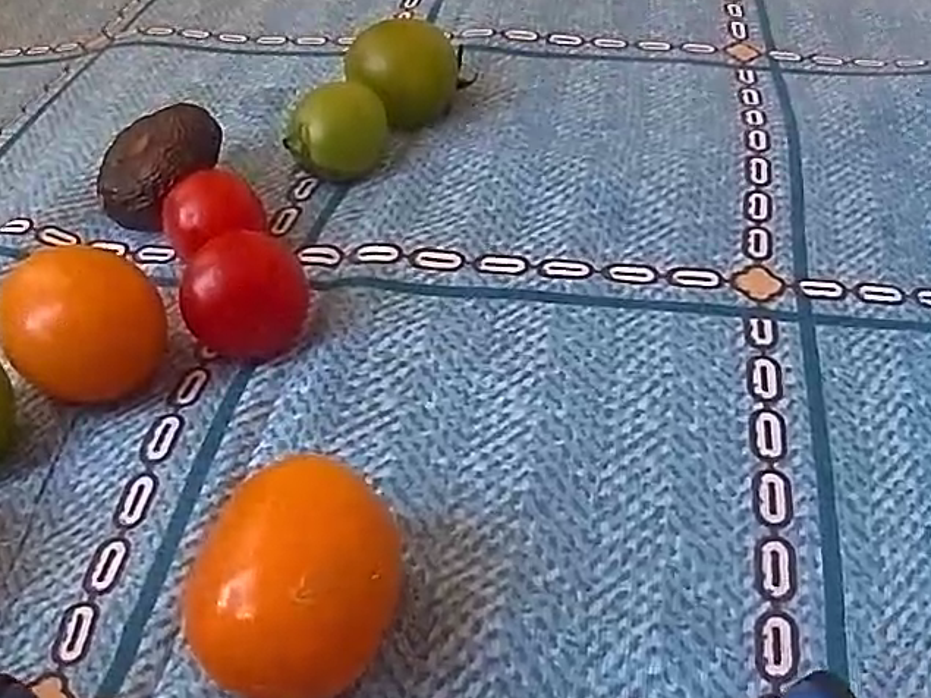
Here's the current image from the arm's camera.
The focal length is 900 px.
Which direction, left or right, would a camera pan that heads toward the smooth orange fruit seen at (295, 578)?
left

Using a depth slice that isolates whichever of the smooth orange fruit seen at (295, 578) and the dark avocado is nearer, would the slice contain the dark avocado?
no

Which way should the smooth orange fruit seen at (295, 578) slide to reach the nearer side edge of the photo, right or left?
left

